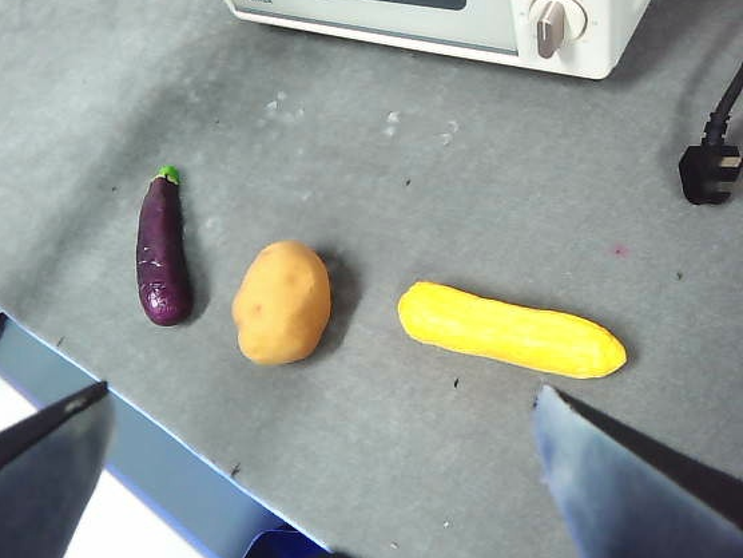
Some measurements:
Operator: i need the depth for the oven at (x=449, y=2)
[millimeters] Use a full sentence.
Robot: The camera is separated from the oven at (x=449, y=2) by 422 mm.
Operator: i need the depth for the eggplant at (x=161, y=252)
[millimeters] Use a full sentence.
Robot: The camera is separated from the eggplant at (x=161, y=252) by 484 mm.
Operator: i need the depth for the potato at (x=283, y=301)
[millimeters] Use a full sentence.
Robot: The camera is separated from the potato at (x=283, y=301) by 394 mm.
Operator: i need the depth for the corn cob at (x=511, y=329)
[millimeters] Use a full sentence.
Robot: The camera is separated from the corn cob at (x=511, y=329) by 351 mm.
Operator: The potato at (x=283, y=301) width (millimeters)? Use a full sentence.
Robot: The potato at (x=283, y=301) measures 67 mm across.
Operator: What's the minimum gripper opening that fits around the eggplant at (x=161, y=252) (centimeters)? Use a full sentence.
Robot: The physical width of the eggplant at (x=161, y=252) comes out to 3.8 cm.
